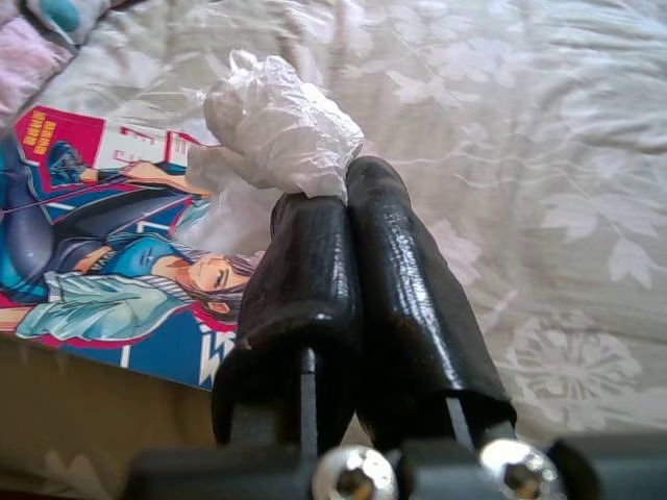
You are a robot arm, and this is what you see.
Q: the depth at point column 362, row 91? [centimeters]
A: 32.6 cm
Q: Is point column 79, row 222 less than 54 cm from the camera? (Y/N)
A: Y
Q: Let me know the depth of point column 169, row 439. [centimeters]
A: 19.7 cm
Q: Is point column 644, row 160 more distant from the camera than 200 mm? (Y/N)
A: Y
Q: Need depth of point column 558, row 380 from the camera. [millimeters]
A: 205 mm
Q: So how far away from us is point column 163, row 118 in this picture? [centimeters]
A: 30.0 cm
